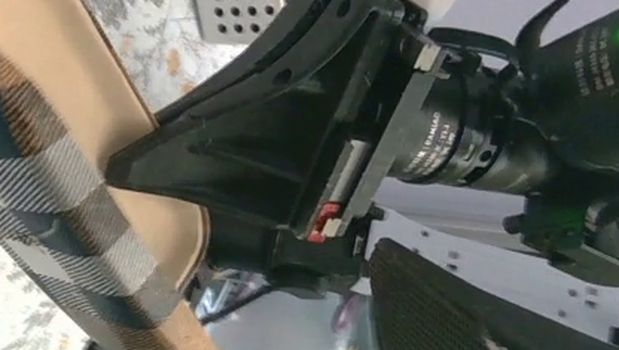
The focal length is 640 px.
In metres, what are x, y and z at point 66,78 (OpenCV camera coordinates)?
(-0.084, -0.034, 0.211)

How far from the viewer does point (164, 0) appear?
0.499m

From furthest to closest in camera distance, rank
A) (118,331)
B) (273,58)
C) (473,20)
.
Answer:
(473,20), (273,58), (118,331)

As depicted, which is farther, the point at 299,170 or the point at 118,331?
the point at 299,170

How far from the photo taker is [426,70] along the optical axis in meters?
0.236

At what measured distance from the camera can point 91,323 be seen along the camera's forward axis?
178mm

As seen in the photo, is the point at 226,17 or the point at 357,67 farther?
the point at 226,17

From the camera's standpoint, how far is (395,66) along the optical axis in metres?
0.243

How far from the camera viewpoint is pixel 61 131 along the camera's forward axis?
136mm

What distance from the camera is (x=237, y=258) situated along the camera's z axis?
55.3 cm

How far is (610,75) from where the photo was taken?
0.812 feet

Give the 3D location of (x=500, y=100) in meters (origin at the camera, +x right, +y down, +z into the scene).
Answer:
(0.078, -0.031, 0.285)

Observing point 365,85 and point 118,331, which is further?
point 365,85

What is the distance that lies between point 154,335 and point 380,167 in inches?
4.59

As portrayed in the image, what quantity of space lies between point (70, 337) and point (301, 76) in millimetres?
281

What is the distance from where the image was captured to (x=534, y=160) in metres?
0.299

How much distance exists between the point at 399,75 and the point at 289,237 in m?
0.292

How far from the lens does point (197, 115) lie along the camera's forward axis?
247 millimetres

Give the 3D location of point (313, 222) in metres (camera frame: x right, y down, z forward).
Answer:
(0.000, 0.019, 0.263)

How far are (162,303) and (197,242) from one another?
11.6cm

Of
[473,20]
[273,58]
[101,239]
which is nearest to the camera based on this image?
[101,239]

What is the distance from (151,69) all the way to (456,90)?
0.285 meters

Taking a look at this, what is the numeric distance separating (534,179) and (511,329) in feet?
0.734
